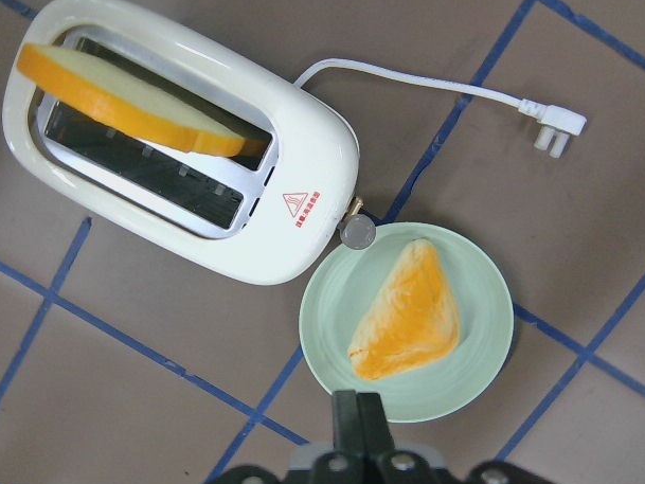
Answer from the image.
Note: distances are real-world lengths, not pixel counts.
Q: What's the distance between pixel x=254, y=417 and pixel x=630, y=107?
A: 18.4 inches.
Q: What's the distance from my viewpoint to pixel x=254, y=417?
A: 20.3 inches.
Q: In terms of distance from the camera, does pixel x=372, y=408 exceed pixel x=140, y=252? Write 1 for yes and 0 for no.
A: 0
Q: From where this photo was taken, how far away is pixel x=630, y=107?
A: 16.9 inches.
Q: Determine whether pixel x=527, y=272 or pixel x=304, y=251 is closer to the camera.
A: Pixel x=304, y=251.
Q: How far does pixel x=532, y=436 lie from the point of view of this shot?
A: 19.8 inches.
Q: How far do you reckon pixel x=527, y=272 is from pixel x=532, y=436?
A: 6.9 inches.
